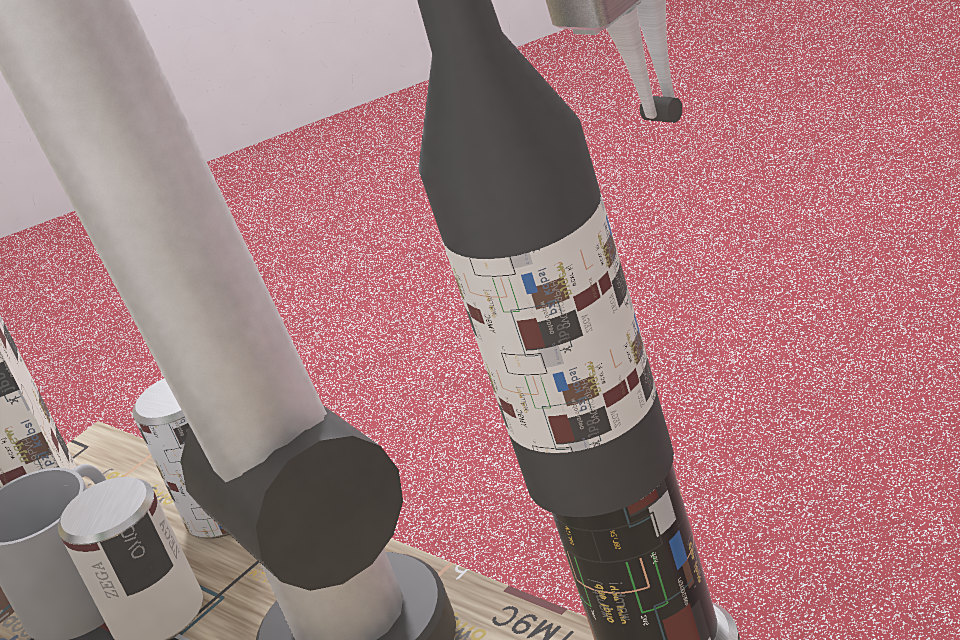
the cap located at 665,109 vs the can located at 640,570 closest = The can.
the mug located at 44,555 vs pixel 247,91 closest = The mug located at 44,555.
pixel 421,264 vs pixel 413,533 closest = Pixel 413,533.
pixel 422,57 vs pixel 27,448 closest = Pixel 27,448.
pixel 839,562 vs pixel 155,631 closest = Pixel 155,631.
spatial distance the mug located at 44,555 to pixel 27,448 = 0.15 metres.
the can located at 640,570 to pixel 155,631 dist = 0.54 metres.
